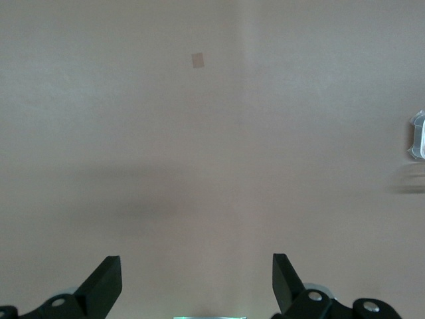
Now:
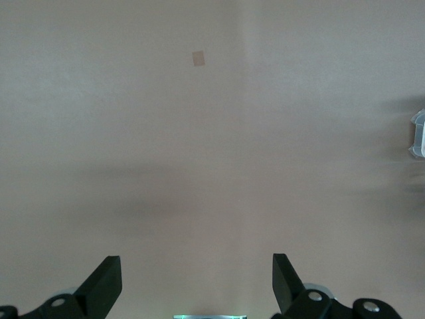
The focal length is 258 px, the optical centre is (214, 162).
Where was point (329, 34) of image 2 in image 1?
[328, 36]
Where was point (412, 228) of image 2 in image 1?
[412, 229]
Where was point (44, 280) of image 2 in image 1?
[44, 281]
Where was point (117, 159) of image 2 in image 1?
[116, 160]
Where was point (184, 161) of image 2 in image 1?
[183, 163]
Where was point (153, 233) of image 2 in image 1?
[152, 234]
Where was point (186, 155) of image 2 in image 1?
[186, 157]
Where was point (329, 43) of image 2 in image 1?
[328, 45]
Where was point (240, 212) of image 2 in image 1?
[239, 214]
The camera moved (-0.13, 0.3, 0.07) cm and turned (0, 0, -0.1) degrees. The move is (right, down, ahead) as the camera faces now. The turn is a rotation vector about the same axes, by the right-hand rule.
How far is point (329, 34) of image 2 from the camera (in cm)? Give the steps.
Match in image 1: (328, 36)
Lens distortion: small
Corrected for the turn = (328, 36) rotated by (0, 0, 0.1) degrees = (328, 36)
Parallax in y = 36 − 34 = 2 px, too small to triangulate
Estimated depth ≈ 52.7 cm
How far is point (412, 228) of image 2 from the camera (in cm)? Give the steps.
Match in image 1: (412, 229)
Lens distortion: small
Corrected for the turn = (412, 229) rotated by (0, 0, 0.1) degrees = (412, 229)
Parallax in y = 229 − 228 = 1 px, too small to triangulate
Estimated depth ≈ 60.4 cm
